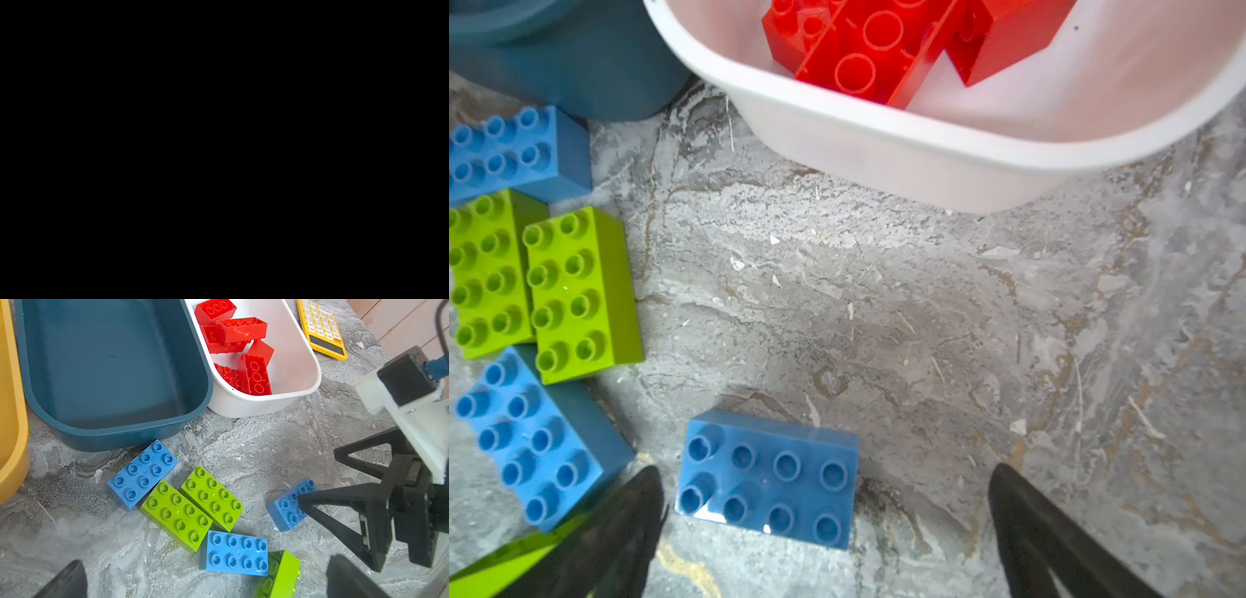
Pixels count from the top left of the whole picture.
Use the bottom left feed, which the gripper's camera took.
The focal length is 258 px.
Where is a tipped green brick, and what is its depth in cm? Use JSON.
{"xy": [272, 594], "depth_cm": 22.7}
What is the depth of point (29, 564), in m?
0.205
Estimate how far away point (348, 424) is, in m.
0.411
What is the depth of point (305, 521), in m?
0.307
